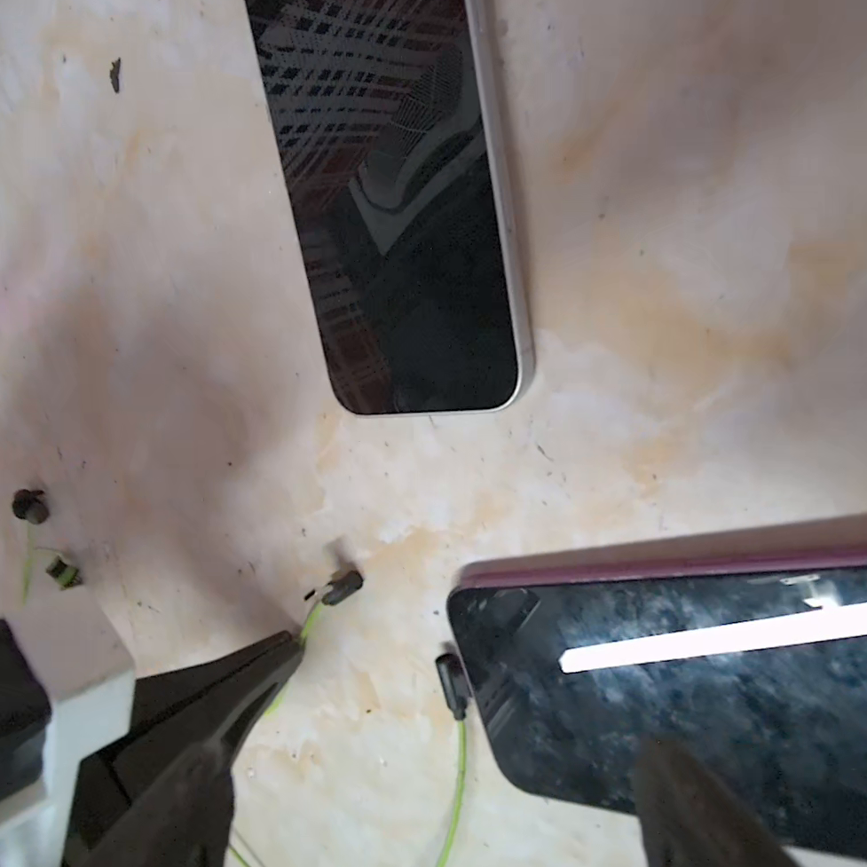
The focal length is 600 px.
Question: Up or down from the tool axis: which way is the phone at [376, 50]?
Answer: Go up.

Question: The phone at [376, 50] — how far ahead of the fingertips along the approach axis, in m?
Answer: Something like 0.122 m.

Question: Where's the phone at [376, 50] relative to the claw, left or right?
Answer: Left, judging by the image.

